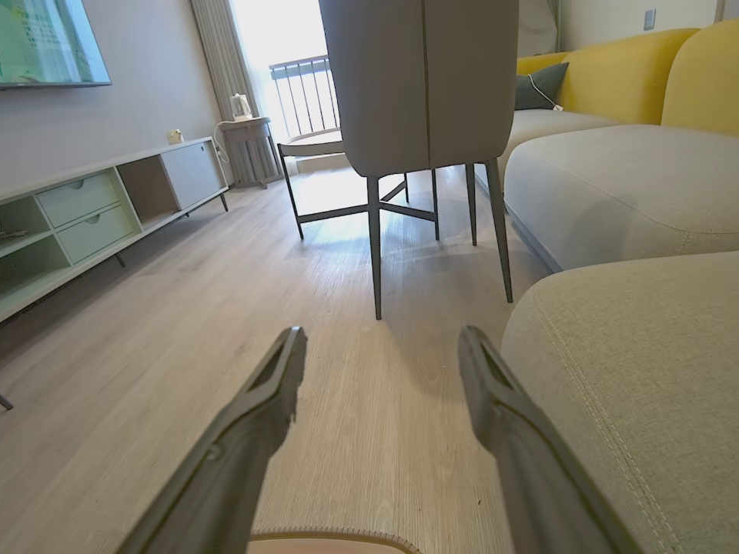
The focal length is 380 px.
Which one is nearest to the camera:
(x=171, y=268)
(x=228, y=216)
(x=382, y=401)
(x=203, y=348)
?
(x=382, y=401)

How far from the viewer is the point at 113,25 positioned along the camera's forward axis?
2.519m

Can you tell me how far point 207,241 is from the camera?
2220 mm

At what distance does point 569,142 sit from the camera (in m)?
1.193

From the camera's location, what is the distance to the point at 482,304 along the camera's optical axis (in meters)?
1.094

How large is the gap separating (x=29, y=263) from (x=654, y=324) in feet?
6.733

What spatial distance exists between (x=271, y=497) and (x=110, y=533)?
28.7 centimetres

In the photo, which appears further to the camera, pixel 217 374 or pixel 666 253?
pixel 217 374

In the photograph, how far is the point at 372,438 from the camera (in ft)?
2.416

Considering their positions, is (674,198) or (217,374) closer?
(674,198)

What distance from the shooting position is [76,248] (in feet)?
5.156

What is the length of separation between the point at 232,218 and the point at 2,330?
1353mm

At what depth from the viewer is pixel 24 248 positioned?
151.4cm

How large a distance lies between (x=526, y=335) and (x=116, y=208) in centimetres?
195.5

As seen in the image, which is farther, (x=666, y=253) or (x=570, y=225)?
(x=570, y=225)

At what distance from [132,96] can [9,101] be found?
0.904 metres

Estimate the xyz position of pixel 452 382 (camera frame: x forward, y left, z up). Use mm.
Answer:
(829, -181, -232)

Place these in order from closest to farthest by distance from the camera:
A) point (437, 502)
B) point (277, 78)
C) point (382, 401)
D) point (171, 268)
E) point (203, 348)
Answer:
point (437, 502), point (382, 401), point (203, 348), point (171, 268), point (277, 78)

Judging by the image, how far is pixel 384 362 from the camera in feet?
3.077

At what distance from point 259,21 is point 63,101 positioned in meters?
2.143

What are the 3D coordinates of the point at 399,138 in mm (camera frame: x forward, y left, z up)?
(904, -73, 331)

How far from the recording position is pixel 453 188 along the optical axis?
2.260 m

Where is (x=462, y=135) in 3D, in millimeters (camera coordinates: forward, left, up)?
(898, -221, 338)
